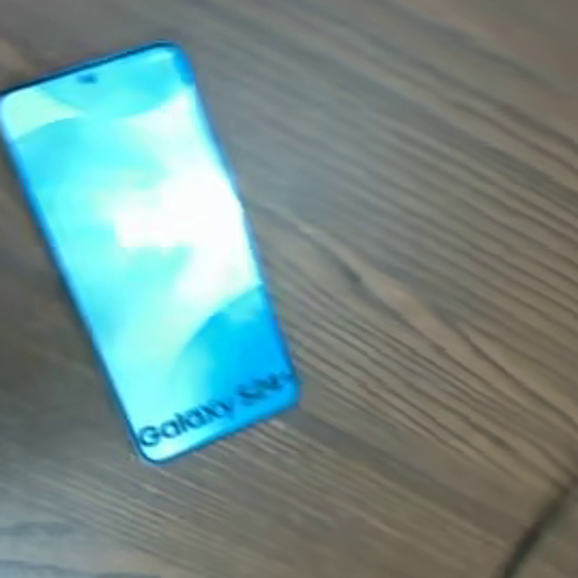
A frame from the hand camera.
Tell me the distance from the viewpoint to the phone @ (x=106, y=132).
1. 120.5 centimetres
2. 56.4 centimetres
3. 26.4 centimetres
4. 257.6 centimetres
3

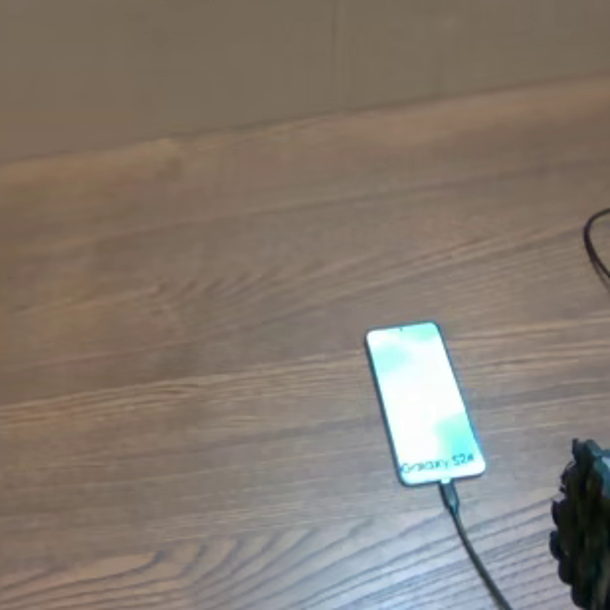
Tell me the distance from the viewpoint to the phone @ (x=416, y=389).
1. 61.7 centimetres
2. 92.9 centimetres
1

